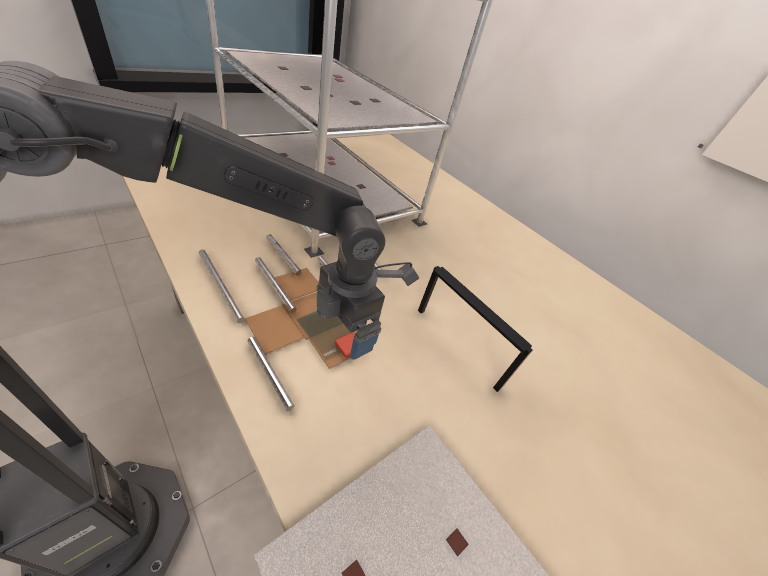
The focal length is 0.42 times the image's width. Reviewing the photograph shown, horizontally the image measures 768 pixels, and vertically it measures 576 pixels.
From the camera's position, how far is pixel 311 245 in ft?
3.166

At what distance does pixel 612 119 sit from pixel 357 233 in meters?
1.362

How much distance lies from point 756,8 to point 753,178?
0.460m

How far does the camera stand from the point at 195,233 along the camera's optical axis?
3.103 feet

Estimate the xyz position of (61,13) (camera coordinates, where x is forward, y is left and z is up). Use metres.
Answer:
(1.483, 1.397, 1.189)

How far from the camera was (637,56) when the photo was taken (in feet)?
3.834

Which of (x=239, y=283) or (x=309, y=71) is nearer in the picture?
(x=239, y=283)

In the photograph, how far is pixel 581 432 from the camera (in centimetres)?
72.8

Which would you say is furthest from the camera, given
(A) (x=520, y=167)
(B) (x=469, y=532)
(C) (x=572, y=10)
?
(A) (x=520, y=167)

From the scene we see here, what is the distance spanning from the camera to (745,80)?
1.000 metres

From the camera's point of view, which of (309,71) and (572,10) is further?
(572,10)

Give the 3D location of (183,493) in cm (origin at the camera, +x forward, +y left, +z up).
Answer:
(112.8, 66.0, -67.7)

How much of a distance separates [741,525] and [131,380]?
182.6cm

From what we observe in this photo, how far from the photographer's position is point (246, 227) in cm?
100.8

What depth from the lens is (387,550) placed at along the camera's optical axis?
0.500m

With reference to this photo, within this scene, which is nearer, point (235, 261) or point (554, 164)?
point (235, 261)

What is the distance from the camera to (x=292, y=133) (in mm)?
1435

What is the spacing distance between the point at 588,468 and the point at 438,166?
86.5cm

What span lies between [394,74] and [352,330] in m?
2.052

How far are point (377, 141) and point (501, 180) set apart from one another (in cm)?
64.7

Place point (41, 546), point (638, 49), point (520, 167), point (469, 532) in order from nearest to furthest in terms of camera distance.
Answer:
point (469, 532), point (41, 546), point (638, 49), point (520, 167)

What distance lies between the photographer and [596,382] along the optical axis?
0.837 m

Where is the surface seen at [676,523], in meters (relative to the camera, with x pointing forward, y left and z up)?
(0.629, -0.537, -0.432)
